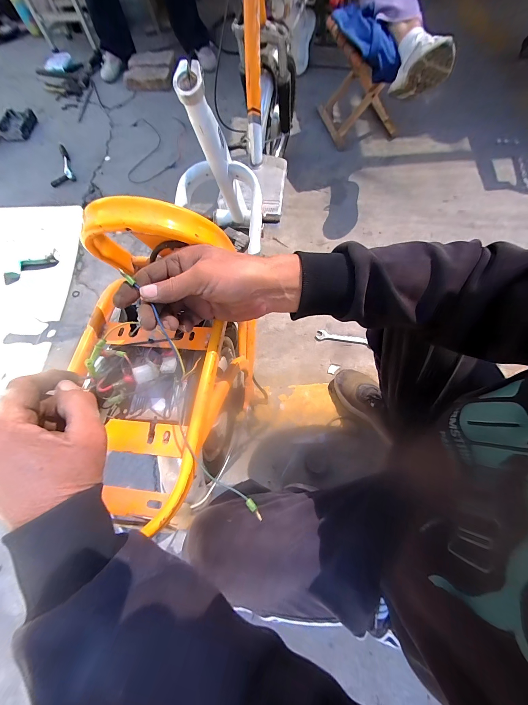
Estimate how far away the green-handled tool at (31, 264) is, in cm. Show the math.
Opposite edges: (3, 278), (56, 255)
Actual size across the line of sight: about 20.9 cm
Apparent size = sqrt((56 - 3)^2 + (278 - 255)^2) = 58 px
Focal length: about 270 px
Distance from the camera = focal length * actual size / apparent size = 270 * 20.9 / 58 = 97.3 cm
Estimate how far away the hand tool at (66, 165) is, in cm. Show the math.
Opposite edges: (60, 143), (72, 182)
Actual size across the line of sight: about 17.4 cm
Apparent size = sqrt((72 - 60)^2 + (182 - 143)^2) = 41 px
Distance from the camera = focal length * actual size / apparent size = 270 * 17.4 / 41 = 114.6 cm
